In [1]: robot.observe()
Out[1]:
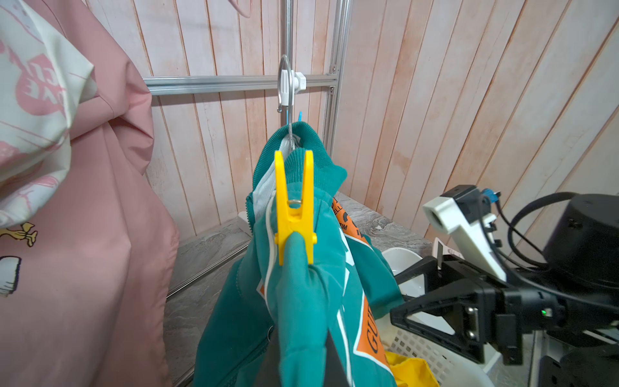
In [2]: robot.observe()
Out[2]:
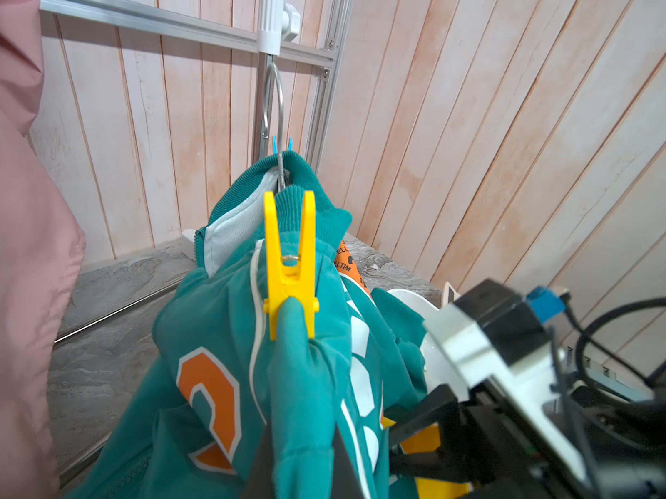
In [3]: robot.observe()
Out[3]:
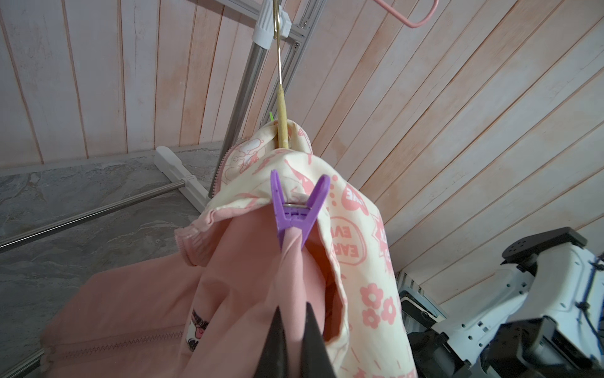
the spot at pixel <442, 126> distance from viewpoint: 22.8 inches.
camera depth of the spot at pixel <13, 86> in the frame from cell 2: 9.3 inches.
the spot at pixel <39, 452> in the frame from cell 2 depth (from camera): 7.4 inches.
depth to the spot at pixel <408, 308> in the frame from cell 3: 23.3 inches.
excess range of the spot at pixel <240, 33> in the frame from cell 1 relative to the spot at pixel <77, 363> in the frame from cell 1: 15.3 inches.
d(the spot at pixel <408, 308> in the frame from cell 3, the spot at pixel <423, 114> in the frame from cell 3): 20.1 inches.
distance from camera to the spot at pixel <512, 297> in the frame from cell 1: 7.4 inches.
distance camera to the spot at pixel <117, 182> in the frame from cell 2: 18.3 inches.
